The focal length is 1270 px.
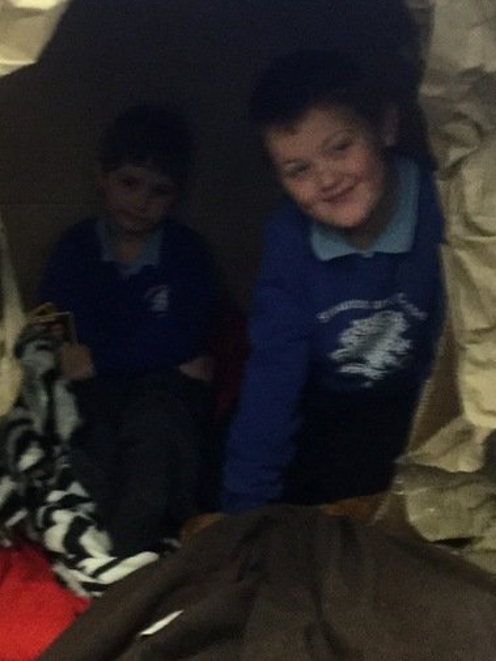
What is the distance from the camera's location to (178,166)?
70.0 inches

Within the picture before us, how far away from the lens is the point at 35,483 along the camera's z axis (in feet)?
5.09

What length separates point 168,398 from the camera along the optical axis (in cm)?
173

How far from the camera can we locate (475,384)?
1297 millimetres

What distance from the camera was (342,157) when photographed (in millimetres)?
1499

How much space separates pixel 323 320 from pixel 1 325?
40cm

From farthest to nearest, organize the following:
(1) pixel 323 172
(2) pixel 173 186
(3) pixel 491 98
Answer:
1. (2) pixel 173 186
2. (1) pixel 323 172
3. (3) pixel 491 98

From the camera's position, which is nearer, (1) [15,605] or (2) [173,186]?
(1) [15,605]

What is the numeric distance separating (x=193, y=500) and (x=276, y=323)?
0.28 meters

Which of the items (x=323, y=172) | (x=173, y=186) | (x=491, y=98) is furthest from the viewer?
(x=173, y=186)

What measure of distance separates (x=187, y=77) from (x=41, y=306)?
0.44m

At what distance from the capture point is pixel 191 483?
5.47 feet

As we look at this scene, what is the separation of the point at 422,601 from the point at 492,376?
24cm

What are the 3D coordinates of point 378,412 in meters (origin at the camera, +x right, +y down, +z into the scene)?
(0.17, 0.11, 1.67)

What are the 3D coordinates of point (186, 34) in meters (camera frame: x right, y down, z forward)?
(-0.09, -0.45, 1.94)

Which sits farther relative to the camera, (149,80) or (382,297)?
(149,80)

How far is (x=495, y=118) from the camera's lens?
49.6 inches

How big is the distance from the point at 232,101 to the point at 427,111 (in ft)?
2.43

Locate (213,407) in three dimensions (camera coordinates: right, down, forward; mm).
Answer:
(-50, 111, 1847)

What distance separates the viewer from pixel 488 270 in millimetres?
1270

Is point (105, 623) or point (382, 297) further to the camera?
point (382, 297)

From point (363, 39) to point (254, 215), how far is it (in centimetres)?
32

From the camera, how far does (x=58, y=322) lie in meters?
1.78
